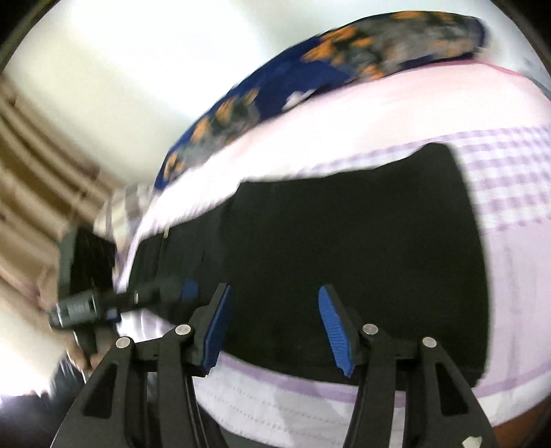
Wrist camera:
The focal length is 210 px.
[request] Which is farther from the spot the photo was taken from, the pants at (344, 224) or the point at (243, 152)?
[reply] The point at (243, 152)
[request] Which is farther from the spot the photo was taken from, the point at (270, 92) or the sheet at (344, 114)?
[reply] The point at (270, 92)
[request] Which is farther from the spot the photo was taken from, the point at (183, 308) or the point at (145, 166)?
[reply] The point at (145, 166)
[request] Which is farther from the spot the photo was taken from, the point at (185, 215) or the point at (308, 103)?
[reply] The point at (185, 215)
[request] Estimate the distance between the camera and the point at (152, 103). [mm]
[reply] Approximately 557 mm
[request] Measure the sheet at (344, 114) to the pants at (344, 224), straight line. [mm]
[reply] Approximately 226 mm
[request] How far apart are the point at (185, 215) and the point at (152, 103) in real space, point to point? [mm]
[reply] Approximately 497 mm
